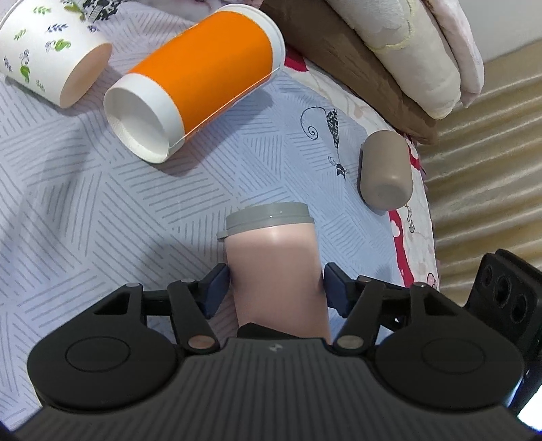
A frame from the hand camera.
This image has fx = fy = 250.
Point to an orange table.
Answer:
No orange table in this image.
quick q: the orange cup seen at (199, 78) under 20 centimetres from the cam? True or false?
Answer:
True.
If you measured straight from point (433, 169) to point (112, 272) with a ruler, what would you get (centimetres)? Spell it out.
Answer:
One hundred twenty-one centimetres.
